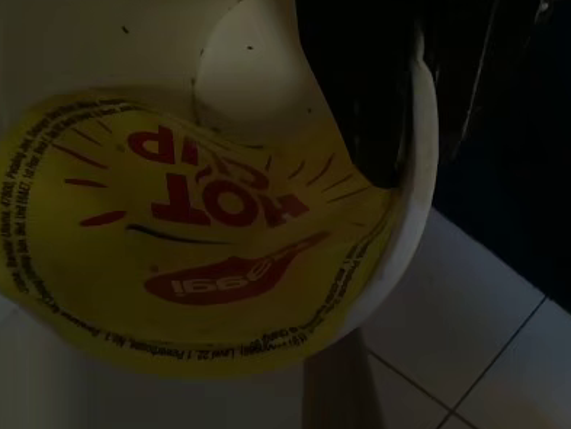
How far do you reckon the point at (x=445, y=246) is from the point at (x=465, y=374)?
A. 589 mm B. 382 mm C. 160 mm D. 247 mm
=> C
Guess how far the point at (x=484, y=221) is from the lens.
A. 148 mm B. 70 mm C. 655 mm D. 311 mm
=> C
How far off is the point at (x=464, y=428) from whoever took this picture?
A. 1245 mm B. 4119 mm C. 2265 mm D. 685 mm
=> D
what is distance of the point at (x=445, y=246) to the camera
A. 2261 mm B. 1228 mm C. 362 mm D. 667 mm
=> D
